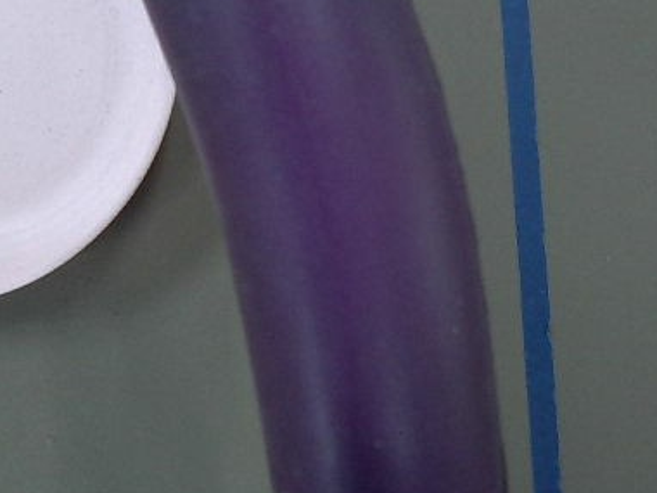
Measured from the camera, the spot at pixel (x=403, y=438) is 11 cm away.
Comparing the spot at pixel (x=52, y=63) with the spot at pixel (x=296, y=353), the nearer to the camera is the spot at pixel (x=296, y=353).
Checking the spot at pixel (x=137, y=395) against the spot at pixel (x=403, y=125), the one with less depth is the spot at pixel (x=403, y=125).
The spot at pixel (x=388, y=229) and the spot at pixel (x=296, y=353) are 2 cm apart.
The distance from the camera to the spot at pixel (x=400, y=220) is 11 cm.
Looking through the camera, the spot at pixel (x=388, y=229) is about 11 cm away.
